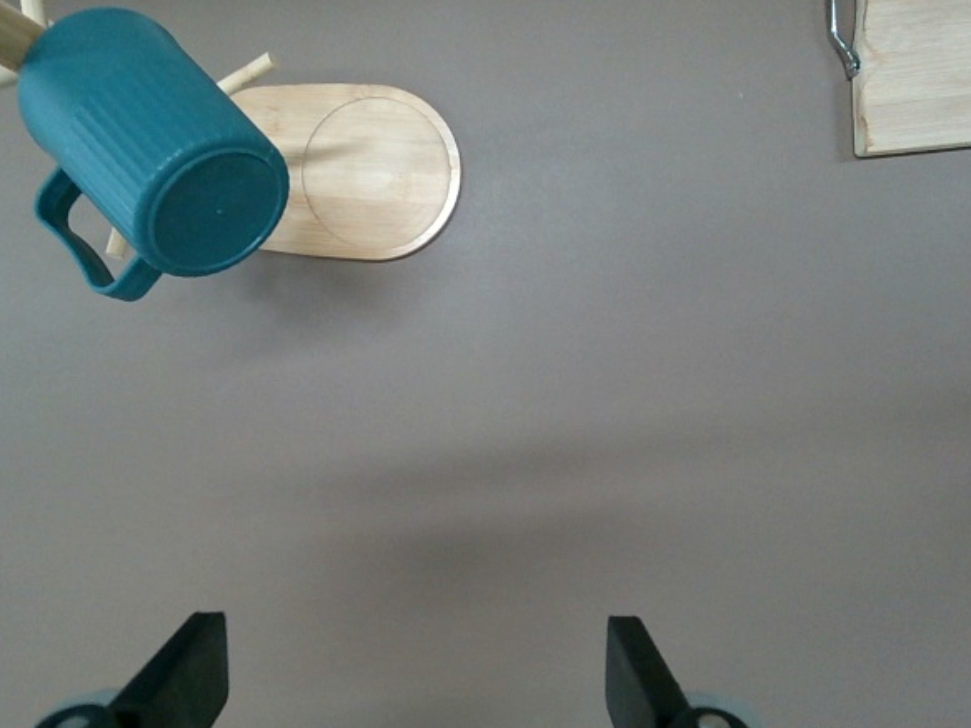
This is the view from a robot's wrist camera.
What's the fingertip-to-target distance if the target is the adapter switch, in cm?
Not found
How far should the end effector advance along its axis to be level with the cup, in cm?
10.1
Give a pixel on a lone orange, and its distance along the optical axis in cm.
Can't see any lone orange
